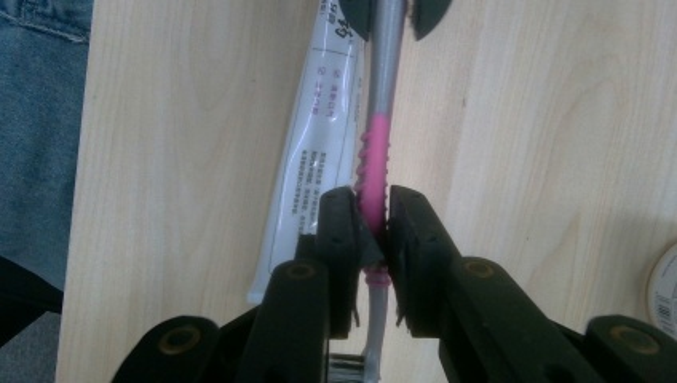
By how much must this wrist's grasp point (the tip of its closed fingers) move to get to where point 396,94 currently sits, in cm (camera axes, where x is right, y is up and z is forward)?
(2.0, 5.4, 5.9)

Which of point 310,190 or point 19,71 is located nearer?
point 310,190

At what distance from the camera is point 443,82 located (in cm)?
17.0

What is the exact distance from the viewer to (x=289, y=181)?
0.513ft

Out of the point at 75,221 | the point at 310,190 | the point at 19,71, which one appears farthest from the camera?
the point at 19,71

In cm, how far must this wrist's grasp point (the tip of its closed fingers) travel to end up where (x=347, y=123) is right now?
5.4

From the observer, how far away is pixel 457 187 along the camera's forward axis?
0.582ft

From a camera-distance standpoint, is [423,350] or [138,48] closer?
[138,48]

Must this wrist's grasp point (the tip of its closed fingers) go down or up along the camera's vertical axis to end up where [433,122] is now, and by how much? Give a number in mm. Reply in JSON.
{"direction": "up", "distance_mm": 41}

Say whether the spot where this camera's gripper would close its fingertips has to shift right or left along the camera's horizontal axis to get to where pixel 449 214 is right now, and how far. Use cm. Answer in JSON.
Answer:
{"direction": "right", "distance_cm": 4.9}

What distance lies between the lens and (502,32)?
168mm

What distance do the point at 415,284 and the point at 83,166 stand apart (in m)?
0.18

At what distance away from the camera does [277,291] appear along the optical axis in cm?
6.1

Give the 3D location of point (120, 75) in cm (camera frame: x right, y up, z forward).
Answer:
(-10.7, 5.7, 16.9)

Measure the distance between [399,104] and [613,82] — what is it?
0.11 meters

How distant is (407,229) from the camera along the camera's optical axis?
7.5 cm

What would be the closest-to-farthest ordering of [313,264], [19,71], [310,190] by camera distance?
1. [313,264]
2. [310,190]
3. [19,71]

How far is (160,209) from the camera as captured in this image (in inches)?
7.01

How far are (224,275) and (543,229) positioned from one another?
0.555 ft

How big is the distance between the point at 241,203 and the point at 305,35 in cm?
8.9

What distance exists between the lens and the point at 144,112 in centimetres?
17.2

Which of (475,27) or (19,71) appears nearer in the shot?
(475,27)

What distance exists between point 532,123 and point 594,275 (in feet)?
0.29

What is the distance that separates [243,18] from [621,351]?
0.591 feet

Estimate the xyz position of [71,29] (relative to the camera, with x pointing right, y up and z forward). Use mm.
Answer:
(-155, 94, 200)

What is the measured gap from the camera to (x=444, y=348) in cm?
6.9

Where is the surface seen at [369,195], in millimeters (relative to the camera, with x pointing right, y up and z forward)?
(8, -1, 84)
